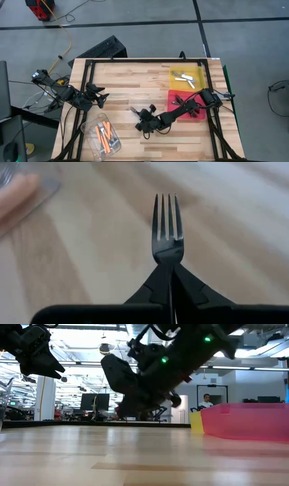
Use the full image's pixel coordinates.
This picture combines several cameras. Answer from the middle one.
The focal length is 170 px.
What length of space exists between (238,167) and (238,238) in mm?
140

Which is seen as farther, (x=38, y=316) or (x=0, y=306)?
(x=0, y=306)

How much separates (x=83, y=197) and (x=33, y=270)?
0.364 ft

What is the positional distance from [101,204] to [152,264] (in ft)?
0.360

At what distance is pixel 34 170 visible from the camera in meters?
0.286

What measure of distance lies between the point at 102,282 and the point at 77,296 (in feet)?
0.074

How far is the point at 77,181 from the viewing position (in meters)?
0.258

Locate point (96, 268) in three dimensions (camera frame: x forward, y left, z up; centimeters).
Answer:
(16.4, 4.5, -2.4)

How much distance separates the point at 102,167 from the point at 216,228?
20.4 centimetres

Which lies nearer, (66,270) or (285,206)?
(66,270)

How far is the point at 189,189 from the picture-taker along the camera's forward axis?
0.738 ft

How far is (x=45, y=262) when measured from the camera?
0.567 feet

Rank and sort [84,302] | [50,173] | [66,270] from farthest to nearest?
1. [50,173]
2. [66,270]
3. [84,302]

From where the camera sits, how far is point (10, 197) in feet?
0.712

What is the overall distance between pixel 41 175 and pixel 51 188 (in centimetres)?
4.6

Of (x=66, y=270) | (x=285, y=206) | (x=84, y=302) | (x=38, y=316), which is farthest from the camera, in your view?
(x=285, y=206)

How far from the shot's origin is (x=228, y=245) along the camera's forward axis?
0.166 metres

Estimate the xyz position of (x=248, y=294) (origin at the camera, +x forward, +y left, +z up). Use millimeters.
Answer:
(136, -85, -42)

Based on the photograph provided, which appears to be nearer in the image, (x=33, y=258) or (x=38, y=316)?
(x=38, y=316)

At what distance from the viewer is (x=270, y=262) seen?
151 millimetres

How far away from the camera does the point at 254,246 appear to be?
0.535 feet

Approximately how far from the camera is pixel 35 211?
0.729 ft

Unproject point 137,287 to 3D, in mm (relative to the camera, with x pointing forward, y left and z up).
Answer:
(149, 5, -38)
